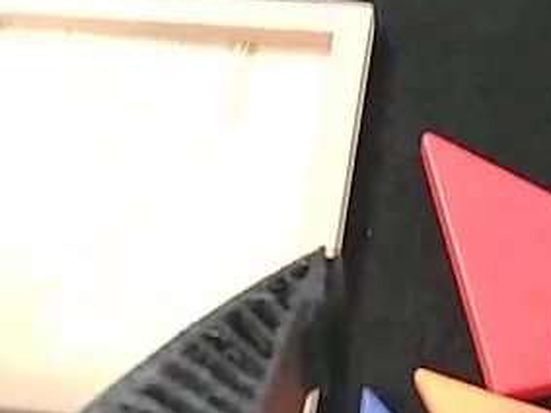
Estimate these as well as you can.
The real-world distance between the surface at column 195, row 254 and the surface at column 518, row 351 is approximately 0.075 m.
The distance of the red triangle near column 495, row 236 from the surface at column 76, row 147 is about 0.105 m.
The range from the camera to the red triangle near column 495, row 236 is 0.191 m.
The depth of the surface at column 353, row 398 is 0.188 m.
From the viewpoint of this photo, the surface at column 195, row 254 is 0.207 m away.
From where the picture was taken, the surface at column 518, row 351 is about 0.179 m away.
